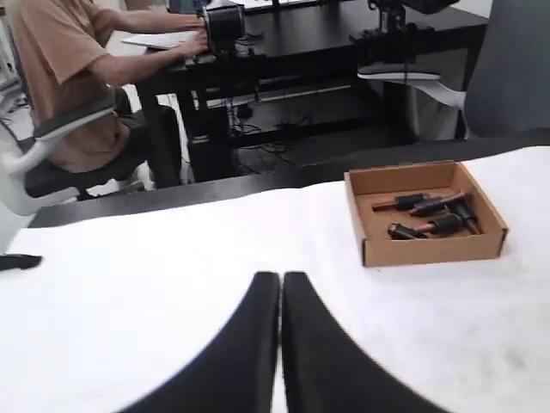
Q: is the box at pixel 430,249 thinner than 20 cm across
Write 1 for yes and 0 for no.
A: 1
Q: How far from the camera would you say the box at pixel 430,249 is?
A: 45.9 cm
